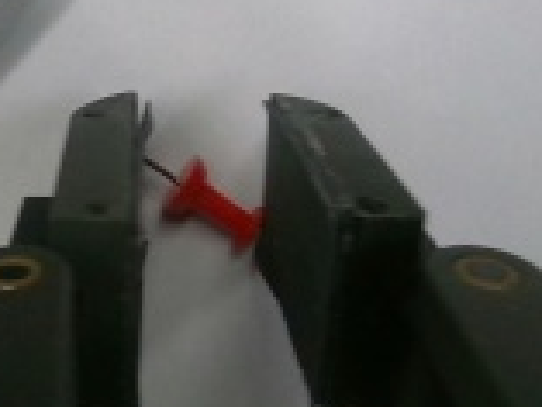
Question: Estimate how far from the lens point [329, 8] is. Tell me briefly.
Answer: That's 4.8 inches.

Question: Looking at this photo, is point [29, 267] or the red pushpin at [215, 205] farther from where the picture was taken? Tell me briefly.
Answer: Looks like the red pushpin at [215, 205].

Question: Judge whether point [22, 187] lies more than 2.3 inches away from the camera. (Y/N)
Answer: Y

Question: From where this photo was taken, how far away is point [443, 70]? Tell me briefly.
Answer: The camera is 5.0 inches from point [443, 70].

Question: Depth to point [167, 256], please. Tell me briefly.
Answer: Close to 4.4 inches.

